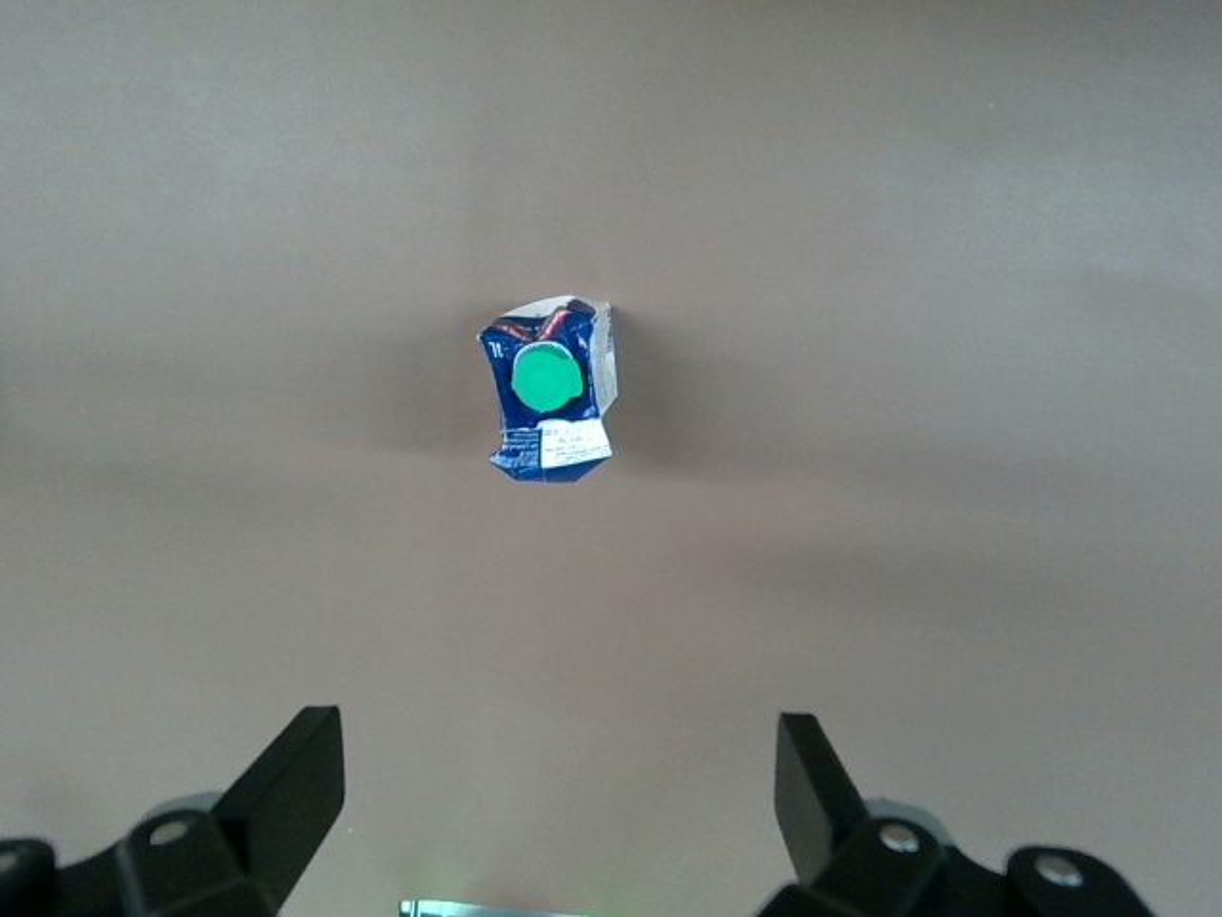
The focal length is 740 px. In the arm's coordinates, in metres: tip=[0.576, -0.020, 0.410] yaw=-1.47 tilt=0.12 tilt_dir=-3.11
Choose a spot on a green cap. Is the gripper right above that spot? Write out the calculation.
Green cap: at (545, 383)
Going straight down, the gripper lands at: (600, 415)
Gap right in the picture ≈ -0.022 m
Gap up in the picture ≈ 0.049 m
Picture right, in the arm's axes = (cos(yaw), sin(yaw)) = (cos(-1.47), sin(-1.47)) = (0.101, -0.995)
Picture up, in the arm's axes = (-sin(yaw), cos(yaw)) = (0.995, 0.101)
Move = gap right × picture right + gap up × picture up = -0.022 × (0.101, -0.995) + 0.049 × (0.995, 0.101) = (0.047, 0.027) m
Goal = tip + move = (0.576, -0.020) + (0.047, 0.027) = (0.623, 0.007) m
Distance to move = √(0.047² + 0.027²) = 0.054 m
Lined up (within 0.02 m)? 0.054 ≥ 0.02, so no
